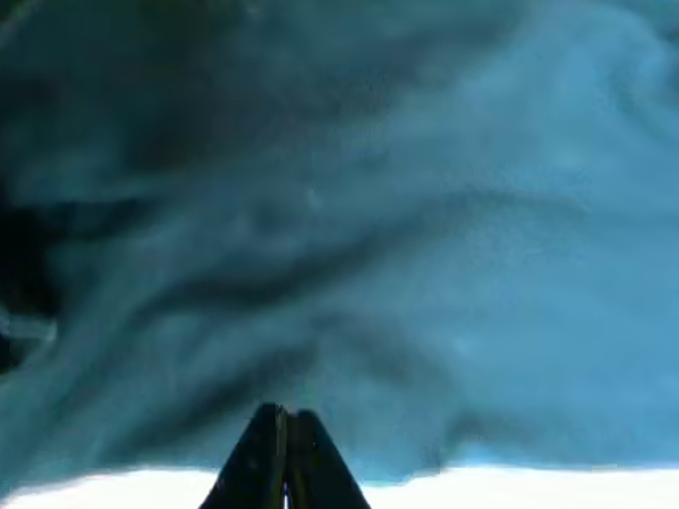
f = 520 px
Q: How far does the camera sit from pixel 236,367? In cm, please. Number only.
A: 14.1
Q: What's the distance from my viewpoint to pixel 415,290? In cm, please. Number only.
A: 14.1
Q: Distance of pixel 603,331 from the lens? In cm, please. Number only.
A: 15.6
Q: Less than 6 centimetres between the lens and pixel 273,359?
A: No.
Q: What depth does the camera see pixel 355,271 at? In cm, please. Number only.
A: 13.6
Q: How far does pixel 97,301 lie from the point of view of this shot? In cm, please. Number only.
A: 12.6
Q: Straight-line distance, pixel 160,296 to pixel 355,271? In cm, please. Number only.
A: 5.1
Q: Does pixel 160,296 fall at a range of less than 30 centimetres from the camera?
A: Yes.
